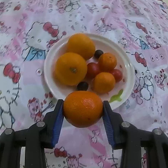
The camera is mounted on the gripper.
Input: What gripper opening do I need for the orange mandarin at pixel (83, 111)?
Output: Best guess: 0.038 metres.
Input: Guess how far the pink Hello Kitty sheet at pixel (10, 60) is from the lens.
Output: The pink Hello Kitty sheet at pixel (10, 60) sits about 0.203 metres away.
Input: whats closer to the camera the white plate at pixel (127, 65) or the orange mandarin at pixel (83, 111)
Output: Going with the orange mandarin.
